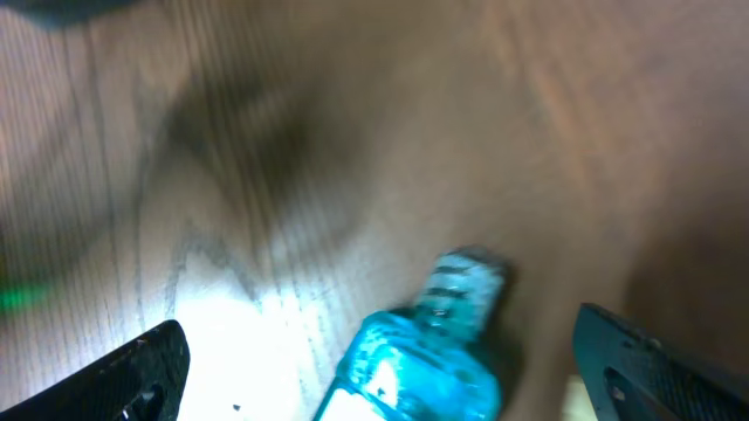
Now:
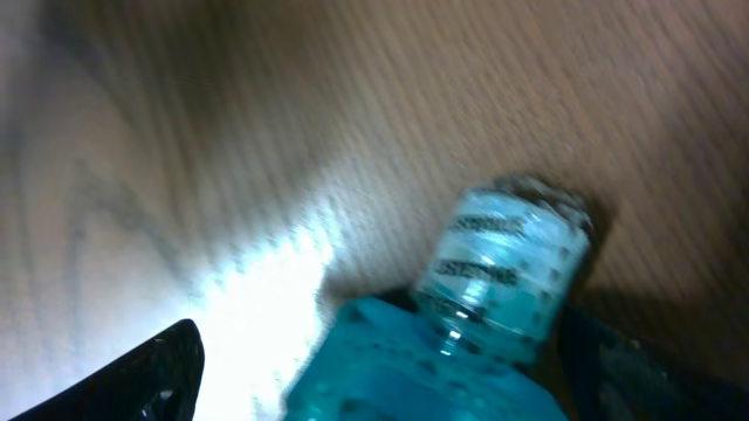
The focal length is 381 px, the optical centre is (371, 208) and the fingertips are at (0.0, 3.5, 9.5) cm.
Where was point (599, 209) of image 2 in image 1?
[511, 267]
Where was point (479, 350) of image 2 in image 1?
[446, 334]
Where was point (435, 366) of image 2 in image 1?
[424, 343]
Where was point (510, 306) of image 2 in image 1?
[462, 311]
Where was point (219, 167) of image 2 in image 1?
[288, 230]
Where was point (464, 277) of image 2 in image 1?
[440, 296]
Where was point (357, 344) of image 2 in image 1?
[385, 330]
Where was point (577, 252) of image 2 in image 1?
[497, 285]
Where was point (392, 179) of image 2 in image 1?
[398, 245]
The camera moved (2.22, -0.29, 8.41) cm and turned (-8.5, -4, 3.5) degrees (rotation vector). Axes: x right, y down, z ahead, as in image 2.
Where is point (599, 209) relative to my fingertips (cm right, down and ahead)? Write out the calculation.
In image 1: (511, 267)
Lens distortion: small
With the camera's turn undone = (511, 267) rotated by (8.5, 4, -3.5) degrees = (542, 201)
Parallax in x = 542 − 599 = -57 px
Pixels from centre = 542 − 371 = 171 px
Depth = (focal length × move right − pixels from centre × move ahead) ÷ parallax = (381 × 2.22 − 171 × 8.41) ÷ (-57) = (845.82 − 1438.11) ÷ (-57) = -592.29 ÷ (-57) = 10.4 cm
Right of the camera = (x − centre x) × depth ÷ focal length = (599 − 371) × 10.4 ÷ 381 = 6.2 cm
Down from the camera = (y − centre y) × depth ÷ focal length = (209 − 208) × 10.4 ÷ 381 = 0.0 cm
From the fingertips = (right, down, depth) − fingertips = (6.2, 0.0, 10.4) − (0.0, 3.5, 9.5) = (6.2, -3.5, 0.9) cm
If I closed now, would that point be between the fingertips? no
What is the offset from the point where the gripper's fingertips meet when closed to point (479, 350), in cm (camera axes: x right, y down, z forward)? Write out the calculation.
In image 1: (446, 334)
Lens distortion: small
With the camera's turn undone = (446, 334) rotated by (8.5, 4, -3.5) degrees = (477, 270)
Parallax in y = 270 − 350 = -80 px
Pixels from centre = 270 − 208 = 62 px
Depth = (focal length × move down − pixels from centre × move ahead) ÷ parallax = (381 × (-0.29) − 62 × 8.41) ÷ (-80) = (-110.49 − 521.42) ÷ (-80) = -631.91 ÷ (-80) = 7.9 cm
Right of the camera = (x − centre x) × depth ÷ focal length = (479 − 371) × 7.9 ÷ 381 = 2.2 cm
Down from the camera = (y − centre y) × depth ÷ focal length = (350 − 208) × 7.9 ÷ 381 = 2.9 cm
From the fingertips = (right, down, depth) − fingertips = (2.2, 2.9, 7.9) − (0.0, 3.5, 9.5) = (2.2, -0.6, -1.6) cm
If I closed now, would that point be between the fingertips? maybe
